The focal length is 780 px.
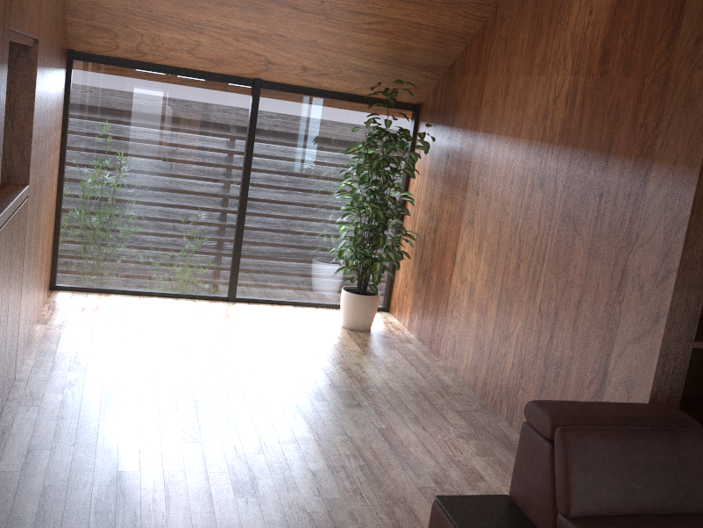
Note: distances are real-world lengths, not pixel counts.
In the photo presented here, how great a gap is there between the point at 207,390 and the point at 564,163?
80.9 inches

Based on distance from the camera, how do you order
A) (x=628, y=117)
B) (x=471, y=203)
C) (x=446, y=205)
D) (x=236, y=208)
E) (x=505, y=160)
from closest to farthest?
(x=628, y=117)
(x=505, y=160)
(x=471, y=203)
(x=446, y=205)
(x=236, y=208)

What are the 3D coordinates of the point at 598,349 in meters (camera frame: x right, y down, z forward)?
(1.05, 0.36, 3.30)

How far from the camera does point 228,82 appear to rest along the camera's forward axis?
5185 mm

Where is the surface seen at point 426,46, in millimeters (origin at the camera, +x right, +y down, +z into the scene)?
(474, -1377, 4877)

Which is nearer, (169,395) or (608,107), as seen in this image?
(608,107)

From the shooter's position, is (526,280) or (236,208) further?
(236,208)

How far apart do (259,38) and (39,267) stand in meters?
1.87

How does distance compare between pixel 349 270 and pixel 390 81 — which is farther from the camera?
pixel 349 270

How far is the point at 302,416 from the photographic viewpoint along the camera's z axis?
3.72 m

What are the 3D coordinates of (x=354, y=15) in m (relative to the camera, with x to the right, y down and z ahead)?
(0.02, -1.47, 4.57)

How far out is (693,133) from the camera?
283 centimetres

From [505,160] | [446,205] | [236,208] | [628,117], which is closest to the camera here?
[628,117]

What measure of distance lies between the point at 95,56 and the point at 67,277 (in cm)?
146

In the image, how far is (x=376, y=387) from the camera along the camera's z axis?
425 cm

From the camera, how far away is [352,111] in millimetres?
5473

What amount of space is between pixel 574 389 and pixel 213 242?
287 centimetres

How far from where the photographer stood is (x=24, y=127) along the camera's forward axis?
3.46m

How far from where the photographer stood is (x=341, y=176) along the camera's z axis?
5.56m

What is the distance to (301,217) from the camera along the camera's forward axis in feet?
18.2

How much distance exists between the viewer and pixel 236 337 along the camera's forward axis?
4760 mm

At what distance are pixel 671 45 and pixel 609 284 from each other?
99 cm

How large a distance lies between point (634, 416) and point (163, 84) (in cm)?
369
